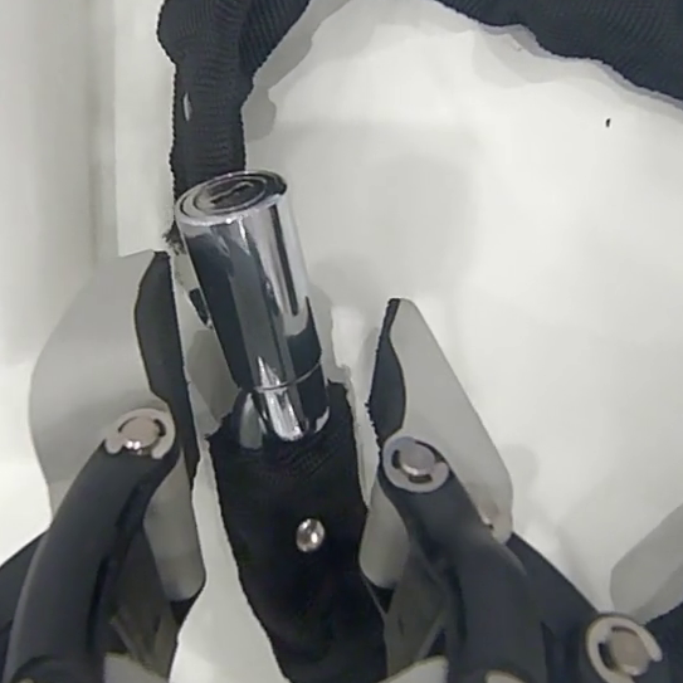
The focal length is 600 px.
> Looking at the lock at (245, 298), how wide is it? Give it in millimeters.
Approximately 17 mm.
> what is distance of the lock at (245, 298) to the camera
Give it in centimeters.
Approximately 9.6 cm.
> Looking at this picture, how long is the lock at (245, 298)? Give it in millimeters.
Approximately 49 mm.
